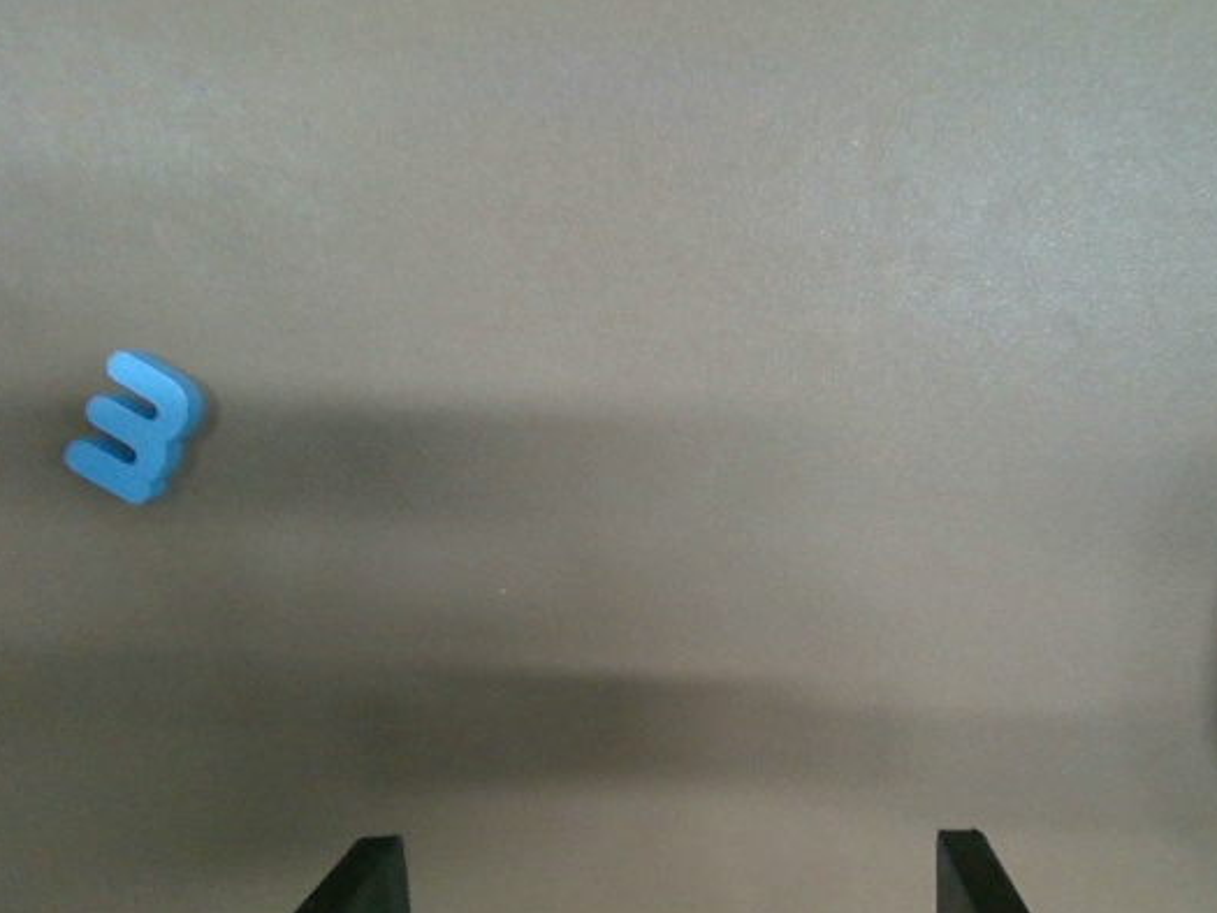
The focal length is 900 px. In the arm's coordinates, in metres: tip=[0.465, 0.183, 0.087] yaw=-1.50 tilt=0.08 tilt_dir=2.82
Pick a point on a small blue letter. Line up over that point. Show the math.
Small blue letter: pixel (142, 422)
Going straight down, the gripper lands at: (701, 668)
Offset right in the image ≈ -0.146 m
Offset up in the image ≈ 0.073 m
Image right, in the arm's axes = (cos(yaw), sin(yaw)) = (cos(-1.50), sin(-1.50)) = (0.071, -0.997)
Image up, in the arm's axes = (-sin(yaw), cos(yaw)) = (0.997, 0.071)
Move = offset right × image right + offset up × image up = -0.146 × (0.071, -0.997) + 0.073 × (0.997, 0.071) = (0.062, 0.151) m
New position = tip + move = (0.465, 0.183) + (0.062, 0.151) = (0.527, 0.334) m
Distance to move = √(0.062² + 0.151²) = 0.163 m
Already lined up (within 0.02 m)? 0.163 ≥ 0.02, so no
